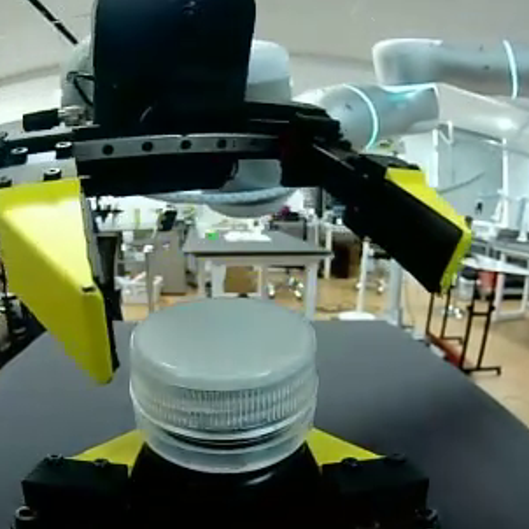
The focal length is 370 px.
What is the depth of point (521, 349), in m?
2.38
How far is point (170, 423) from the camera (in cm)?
7.5
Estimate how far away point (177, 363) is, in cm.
7.5
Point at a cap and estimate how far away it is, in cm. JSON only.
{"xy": [223, 366], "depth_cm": 7.4}
